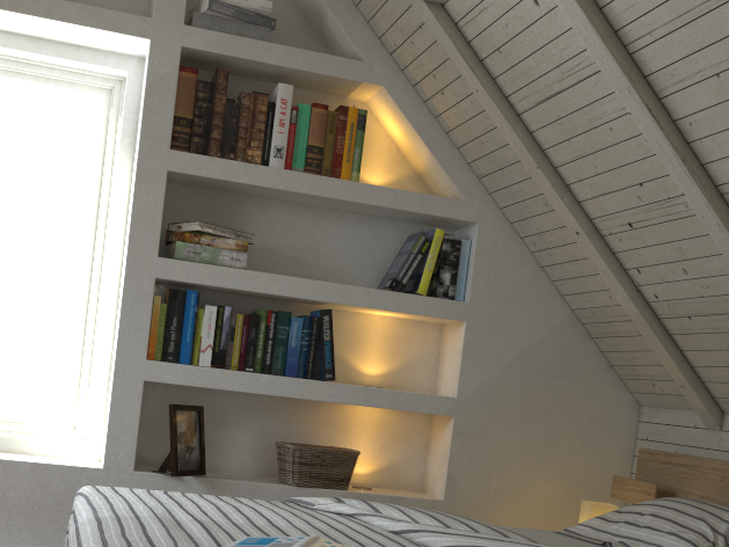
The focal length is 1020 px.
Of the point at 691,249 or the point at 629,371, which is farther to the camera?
the point at 629,371

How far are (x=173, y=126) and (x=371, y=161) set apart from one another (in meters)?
0.72

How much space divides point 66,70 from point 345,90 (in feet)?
3.01

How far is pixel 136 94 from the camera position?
3410 millimetres

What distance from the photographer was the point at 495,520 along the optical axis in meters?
3.43

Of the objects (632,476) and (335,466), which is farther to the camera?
(632,476)

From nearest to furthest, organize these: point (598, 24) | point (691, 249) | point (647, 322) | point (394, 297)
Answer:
point (598, 24) → point (691, 249) → point (647, 322) → point (394, 297)

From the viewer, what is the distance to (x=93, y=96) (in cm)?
353

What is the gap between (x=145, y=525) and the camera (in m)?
1.99

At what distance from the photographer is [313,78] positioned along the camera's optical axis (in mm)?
3434

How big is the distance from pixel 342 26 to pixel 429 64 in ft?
1.11

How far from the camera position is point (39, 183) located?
11.3 feet

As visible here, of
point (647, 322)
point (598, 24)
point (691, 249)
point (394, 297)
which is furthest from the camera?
point (394, 297)

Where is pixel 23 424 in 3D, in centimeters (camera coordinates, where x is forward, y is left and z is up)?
(331, 113, -50)

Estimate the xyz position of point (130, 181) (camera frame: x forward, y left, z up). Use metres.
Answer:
(3.38, 0.76, 0.30)

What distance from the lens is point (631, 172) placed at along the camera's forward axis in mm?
2743

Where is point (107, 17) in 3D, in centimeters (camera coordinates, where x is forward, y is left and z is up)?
(321, 78, 76)

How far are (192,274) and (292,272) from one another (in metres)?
0.42

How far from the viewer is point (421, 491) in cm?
357

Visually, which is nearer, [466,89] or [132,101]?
[466,89]

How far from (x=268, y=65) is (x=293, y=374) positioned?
3.22ft

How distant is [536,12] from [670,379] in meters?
1.30

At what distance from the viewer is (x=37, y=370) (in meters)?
3.40
